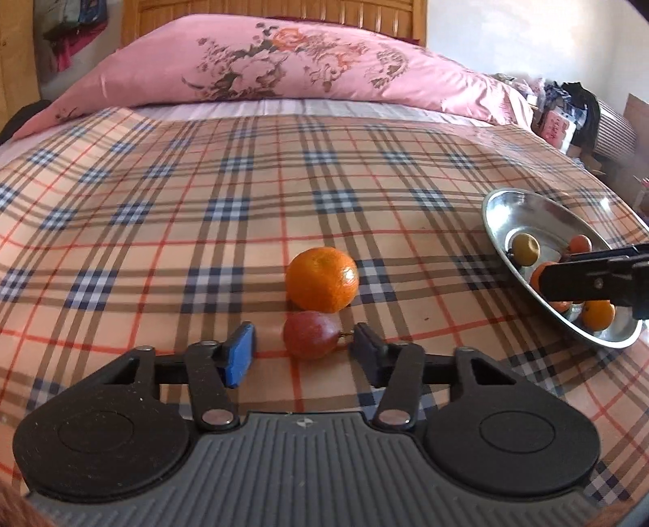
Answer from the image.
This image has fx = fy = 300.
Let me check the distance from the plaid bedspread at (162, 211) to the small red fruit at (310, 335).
I'd say 196 mm.
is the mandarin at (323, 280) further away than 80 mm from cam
Yep
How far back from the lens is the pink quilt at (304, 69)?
It's 614 mm away.
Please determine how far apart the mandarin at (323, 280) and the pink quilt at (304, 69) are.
637 mm
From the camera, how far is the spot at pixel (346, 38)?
I'd estimate 671 mm.
